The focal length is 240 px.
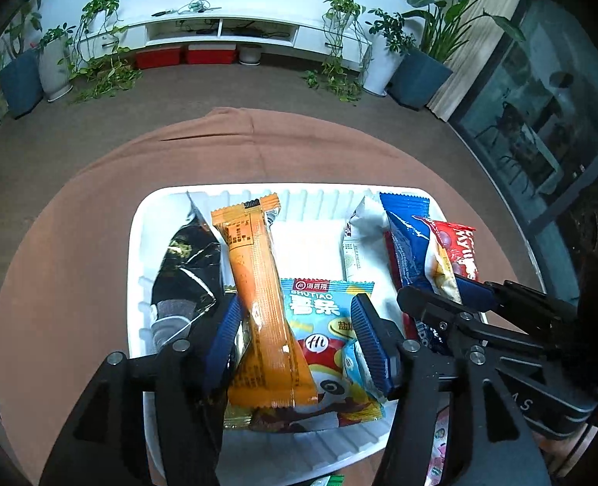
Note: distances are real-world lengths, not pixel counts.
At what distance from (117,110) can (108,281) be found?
147.0 centimetres

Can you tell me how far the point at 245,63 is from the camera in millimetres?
1448

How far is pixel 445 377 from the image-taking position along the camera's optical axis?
6.1cm

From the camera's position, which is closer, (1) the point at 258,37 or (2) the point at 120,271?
(2) the point at 120,271

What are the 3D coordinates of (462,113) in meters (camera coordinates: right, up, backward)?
(1.971, 1.537, -2.044)

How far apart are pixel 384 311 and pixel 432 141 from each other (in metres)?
2.066

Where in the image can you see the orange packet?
[260,299]

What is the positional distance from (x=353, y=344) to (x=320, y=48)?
1.901 m

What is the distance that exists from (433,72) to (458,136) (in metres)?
0.929

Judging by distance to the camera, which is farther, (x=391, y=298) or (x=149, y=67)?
(x=149, y=67)

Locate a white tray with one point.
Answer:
(134, 260)

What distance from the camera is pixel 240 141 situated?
26.3 centimetres

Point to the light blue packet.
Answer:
(334, 338)

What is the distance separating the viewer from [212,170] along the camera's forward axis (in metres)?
0.233

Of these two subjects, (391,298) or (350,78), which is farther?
(350,78)

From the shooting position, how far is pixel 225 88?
48.75 inches

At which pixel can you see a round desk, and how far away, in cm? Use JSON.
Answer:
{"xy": [89, 230], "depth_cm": 16.2}

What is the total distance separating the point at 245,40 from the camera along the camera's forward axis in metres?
1.203

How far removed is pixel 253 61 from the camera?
1.440 metres

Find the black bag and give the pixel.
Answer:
(186, 276)

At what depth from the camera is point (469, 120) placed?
2039 mm

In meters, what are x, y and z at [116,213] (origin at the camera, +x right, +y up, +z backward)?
(-0.173, 0.027, -0.177)
